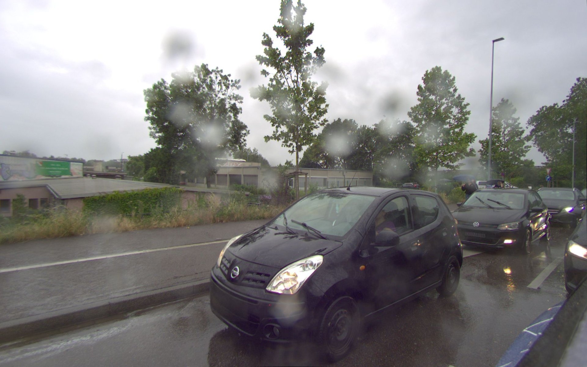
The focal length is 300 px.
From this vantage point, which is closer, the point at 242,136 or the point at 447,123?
the point at 447,123

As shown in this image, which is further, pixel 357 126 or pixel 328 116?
pixel 357 126

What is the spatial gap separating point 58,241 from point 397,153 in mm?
62104

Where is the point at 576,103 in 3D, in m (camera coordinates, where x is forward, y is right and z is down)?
(45.04, 42.54, -10.91)

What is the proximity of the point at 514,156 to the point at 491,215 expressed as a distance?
25.3m

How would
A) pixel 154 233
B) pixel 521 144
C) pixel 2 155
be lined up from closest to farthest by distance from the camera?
pixel 154 233 → pixel 521 144 → pixel 2 155

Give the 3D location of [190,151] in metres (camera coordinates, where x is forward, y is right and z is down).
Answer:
(31.03, -10.09, -2.79)

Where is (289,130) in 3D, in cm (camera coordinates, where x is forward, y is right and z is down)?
(1252, -2, -198)

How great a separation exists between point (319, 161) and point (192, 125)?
154 ft

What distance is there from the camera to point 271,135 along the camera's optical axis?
39.6 feet

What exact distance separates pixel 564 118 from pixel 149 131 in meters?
59.0

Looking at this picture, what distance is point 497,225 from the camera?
6628mm

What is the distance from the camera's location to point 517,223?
6628 mm

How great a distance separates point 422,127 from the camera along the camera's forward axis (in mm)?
21035

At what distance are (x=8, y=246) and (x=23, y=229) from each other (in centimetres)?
50

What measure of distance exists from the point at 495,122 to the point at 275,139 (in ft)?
85.8

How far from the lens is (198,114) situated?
32878mm

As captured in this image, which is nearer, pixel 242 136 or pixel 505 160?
pixel 505 160

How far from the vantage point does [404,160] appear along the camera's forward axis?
59.7 meters

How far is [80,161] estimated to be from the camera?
4756 cm

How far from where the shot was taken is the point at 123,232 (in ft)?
23.0

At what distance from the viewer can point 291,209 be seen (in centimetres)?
399

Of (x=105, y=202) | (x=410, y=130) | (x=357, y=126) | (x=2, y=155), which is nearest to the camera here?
(x=105, y=202)
